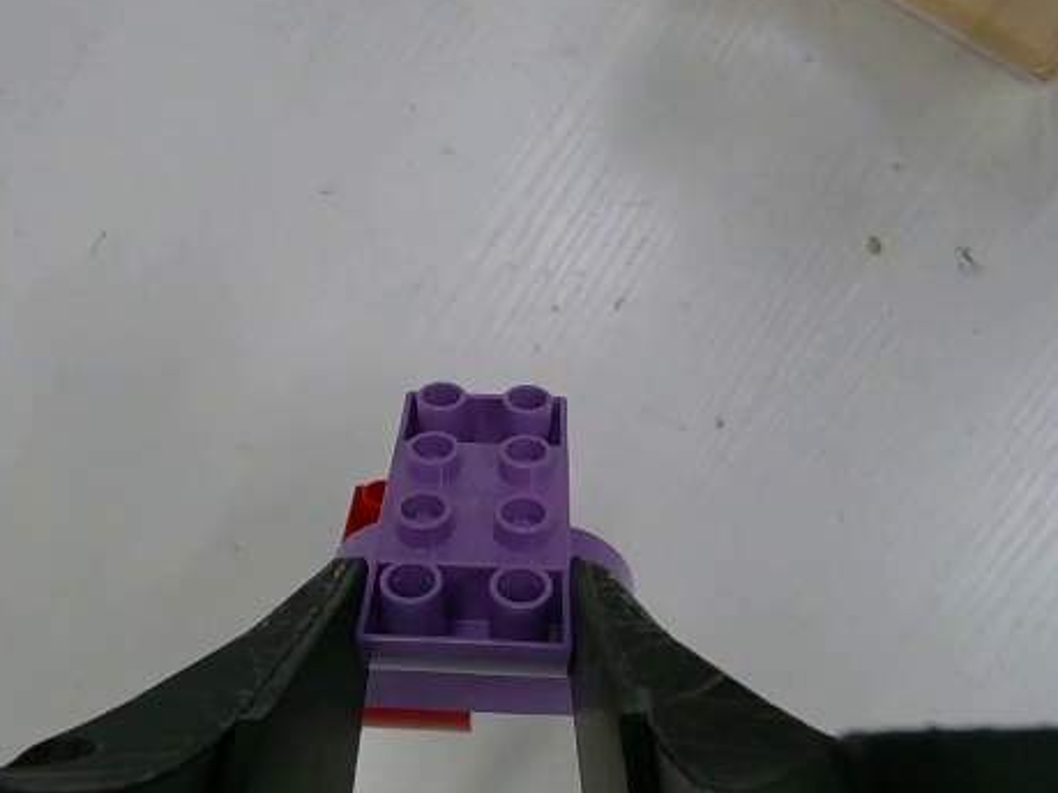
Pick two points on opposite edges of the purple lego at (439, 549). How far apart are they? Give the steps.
Physical size ~ 4.7 cm
Edge pixels: (339, 549), (611, 549)
Size in pixels = 611 - 339 = 272 px
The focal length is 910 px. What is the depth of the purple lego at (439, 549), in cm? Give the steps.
Distance = focal length * physical size / size in pixels = 910 * 4.7 / 272 = 15.7 cm
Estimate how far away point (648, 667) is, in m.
0.095
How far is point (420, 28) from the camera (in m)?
0.289
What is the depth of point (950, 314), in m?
0.270
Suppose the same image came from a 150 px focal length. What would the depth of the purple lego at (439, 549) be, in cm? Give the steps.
Distance = focal length * physical size / size in pixels = 150 * 4.7 / 272 = 2.6 cm
